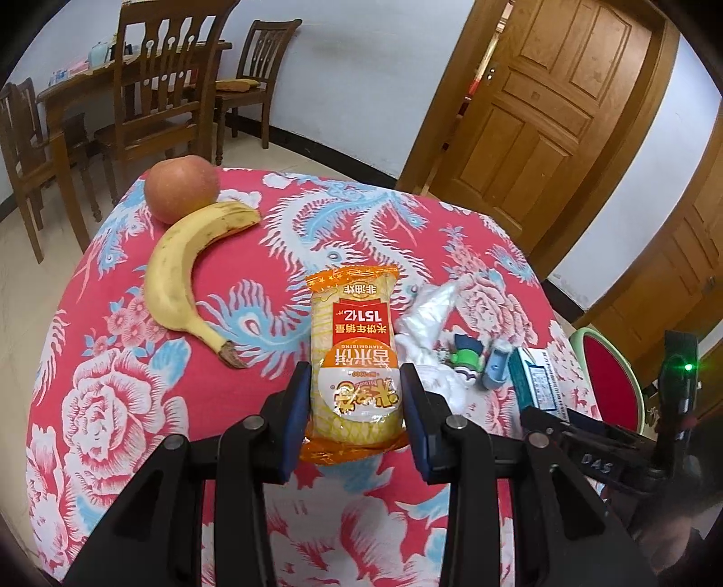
The wooden door at (x=556, y=104) vs the apple at (x=180, y=186): is the first one farther from the camera? Yes
Measure the straight-line distance from the wooden door at (x=556, y=104) to the apple at (x=180, y=186). Use inches. 66.6
How far is the snack packet at (x=354, y=356) from where the picture was taken? Use inches. 4.4
Does the gap between the lens and the banana at (x=183, y=270) exceed 20 inches? No
how far the snack packet at (x=354, y=356) from the banana at (x=183, y=270)
Use inches. 5.6
Find the real distance, not the image one, between the spot at pixel (x=230, y=342) and the spot at pixel (x=484, y=112). Use inches. 68.6
depth from camera for the spot at pixel (x=399, y=202)
Use inches. 14.6
